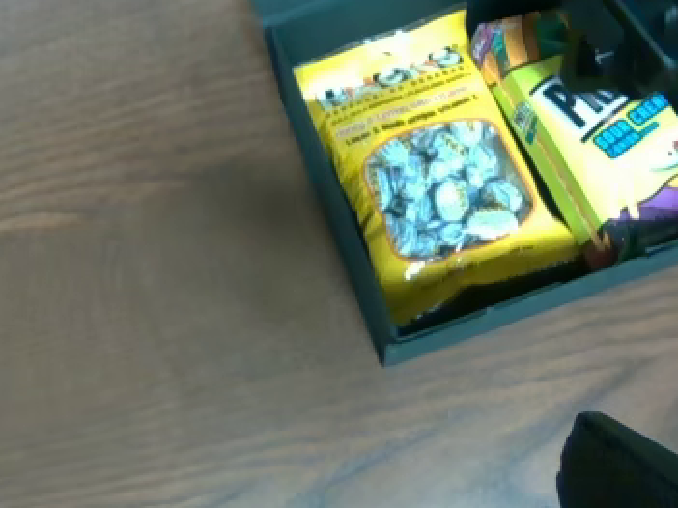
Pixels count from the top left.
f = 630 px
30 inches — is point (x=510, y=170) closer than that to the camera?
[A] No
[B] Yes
B
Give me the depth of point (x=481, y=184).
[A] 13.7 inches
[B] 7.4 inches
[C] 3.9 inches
A
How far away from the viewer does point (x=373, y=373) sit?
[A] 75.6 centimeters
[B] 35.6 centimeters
B
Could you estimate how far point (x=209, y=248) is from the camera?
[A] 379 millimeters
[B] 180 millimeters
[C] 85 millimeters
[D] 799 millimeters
A
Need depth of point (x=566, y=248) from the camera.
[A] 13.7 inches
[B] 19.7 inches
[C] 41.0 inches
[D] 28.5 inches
A
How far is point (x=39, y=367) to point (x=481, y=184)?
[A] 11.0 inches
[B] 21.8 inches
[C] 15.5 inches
A
